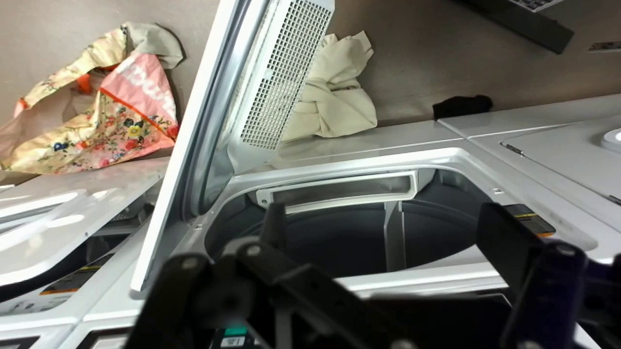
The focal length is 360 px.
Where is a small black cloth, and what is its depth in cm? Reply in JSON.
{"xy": [464, 106], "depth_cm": 117.4}
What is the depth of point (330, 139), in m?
1.135
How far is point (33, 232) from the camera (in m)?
0.597
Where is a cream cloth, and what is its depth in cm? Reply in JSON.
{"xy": [339, 106], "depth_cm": 113.3}
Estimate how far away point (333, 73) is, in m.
1.110
